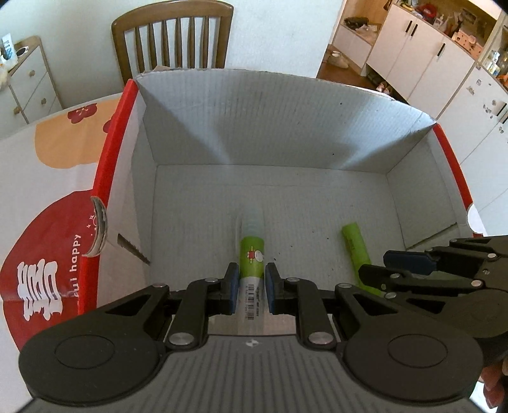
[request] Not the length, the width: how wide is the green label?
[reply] My estimate is 1.7 cm.
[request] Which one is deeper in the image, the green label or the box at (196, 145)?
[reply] Farther: the box
